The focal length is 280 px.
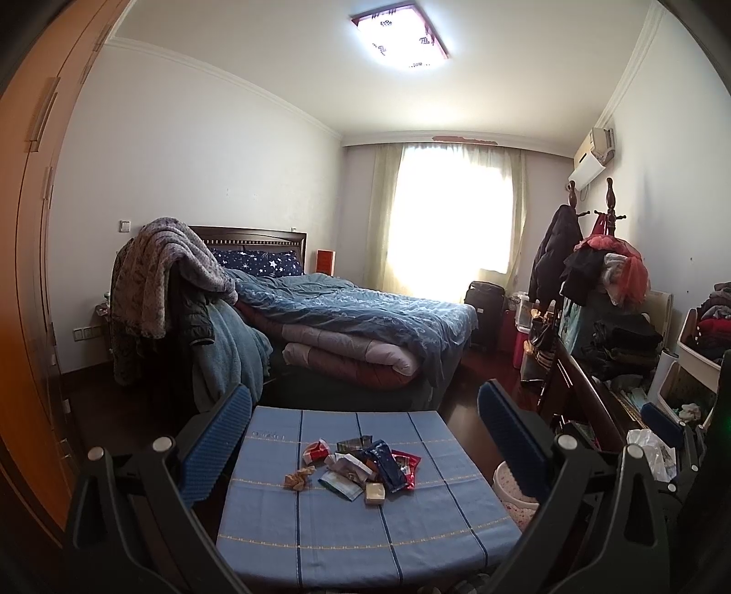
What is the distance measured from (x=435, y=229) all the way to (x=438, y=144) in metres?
1.17

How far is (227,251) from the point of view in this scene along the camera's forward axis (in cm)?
218.8

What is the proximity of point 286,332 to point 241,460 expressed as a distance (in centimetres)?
66.5

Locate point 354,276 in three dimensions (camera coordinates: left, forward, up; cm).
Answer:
(17.6, 386.8, 36.7)

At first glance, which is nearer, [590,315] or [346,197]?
[590,315]

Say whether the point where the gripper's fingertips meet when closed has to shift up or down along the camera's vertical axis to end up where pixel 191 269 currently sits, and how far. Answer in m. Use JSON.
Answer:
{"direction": "up", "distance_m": 0.134}

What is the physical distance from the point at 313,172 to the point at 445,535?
12.053 feet

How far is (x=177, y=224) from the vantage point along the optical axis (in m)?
0.72

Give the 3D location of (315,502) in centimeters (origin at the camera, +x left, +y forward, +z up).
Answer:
(10.3, 45.3, -40.1)

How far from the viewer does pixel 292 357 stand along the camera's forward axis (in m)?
1.10

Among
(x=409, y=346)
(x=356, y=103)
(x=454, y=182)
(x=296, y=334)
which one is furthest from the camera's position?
(x=454, y=182)

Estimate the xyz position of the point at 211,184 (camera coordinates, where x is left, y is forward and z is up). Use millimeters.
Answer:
(1389, 2071, 1058)

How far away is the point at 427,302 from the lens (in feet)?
7.57

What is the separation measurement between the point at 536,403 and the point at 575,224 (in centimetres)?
138.6

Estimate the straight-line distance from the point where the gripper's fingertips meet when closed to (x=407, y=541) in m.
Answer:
0.47

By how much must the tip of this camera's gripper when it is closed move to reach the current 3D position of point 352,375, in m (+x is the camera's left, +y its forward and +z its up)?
(0.051, 0.859, -0.225)

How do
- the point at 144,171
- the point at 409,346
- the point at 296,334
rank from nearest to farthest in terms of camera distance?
1. the point at 409,346
2. the point at 296,334
3. the point at 144,171

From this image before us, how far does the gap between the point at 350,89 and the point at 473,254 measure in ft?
7.62

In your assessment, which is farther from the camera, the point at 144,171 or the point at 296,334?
the point at 144,171

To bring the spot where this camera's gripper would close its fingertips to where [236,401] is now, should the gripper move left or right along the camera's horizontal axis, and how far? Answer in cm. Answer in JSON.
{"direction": "left", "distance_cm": 5.7}

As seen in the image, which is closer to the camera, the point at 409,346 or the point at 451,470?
the point at 451,470

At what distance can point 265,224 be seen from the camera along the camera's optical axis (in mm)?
2779

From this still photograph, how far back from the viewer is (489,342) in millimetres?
2892

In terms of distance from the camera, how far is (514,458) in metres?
0.09

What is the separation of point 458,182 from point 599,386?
2.99 metres

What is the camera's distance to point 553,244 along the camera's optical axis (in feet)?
5.08

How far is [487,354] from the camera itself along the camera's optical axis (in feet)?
9.32
